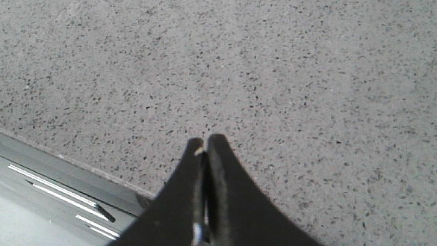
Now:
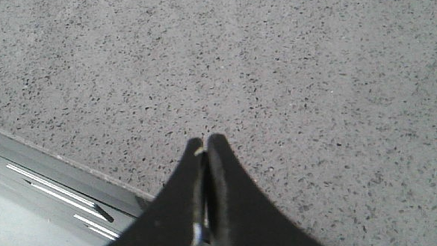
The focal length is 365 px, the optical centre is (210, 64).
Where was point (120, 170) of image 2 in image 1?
[121, 168]
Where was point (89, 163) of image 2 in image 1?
[90, 162]
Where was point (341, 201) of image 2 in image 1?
[341, 198]
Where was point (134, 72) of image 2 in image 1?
[135, 72]
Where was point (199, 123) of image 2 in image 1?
[200, 121]
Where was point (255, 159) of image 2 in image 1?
[255, 157]
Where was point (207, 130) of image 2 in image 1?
[207, 129]
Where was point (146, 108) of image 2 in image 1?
[147, 108]
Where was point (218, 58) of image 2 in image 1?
[218, 57]
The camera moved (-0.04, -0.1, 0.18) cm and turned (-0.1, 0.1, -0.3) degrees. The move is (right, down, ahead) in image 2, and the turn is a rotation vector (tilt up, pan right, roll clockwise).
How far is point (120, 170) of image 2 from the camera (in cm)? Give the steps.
Same point in image 1: (121, 168)
Lens distortion: small
Corrected for the turn = (121, 168) rotated by (0.1, -0.1, 0.3) degrees = (120, 167)
Shift in y = 167 - 170 = -3 px, too small to triangulate
Depth: about 23.0 cm
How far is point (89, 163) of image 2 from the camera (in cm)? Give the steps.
Same point in image 1: (90, 162)
Lens distortion: small
Corrected for the turn = (90, 162) rotated by (0.1, -0.1, 0.3) degrees = (89, 161)
Shift in y = 161 - 163 = -2 px, too small to triangulate
Depth: about 23.7 cm
